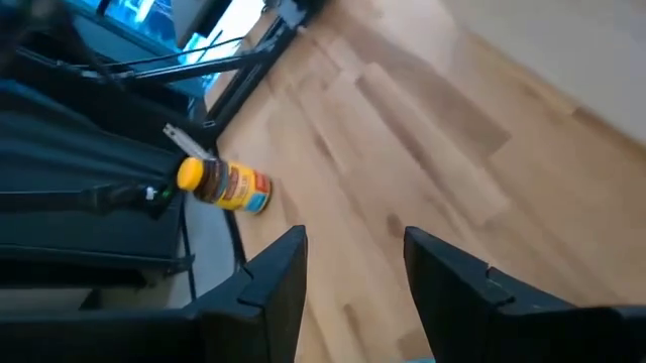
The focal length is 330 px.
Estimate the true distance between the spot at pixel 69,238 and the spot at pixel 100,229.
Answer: 18.9 centimetres.
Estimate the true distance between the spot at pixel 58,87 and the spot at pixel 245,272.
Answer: 65.8 centimetres.
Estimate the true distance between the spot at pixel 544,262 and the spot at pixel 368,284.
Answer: 17.9 centimetres.
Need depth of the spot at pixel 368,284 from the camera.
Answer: 37.9 centimetres.
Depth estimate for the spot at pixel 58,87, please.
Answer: 53.7 centimetres.
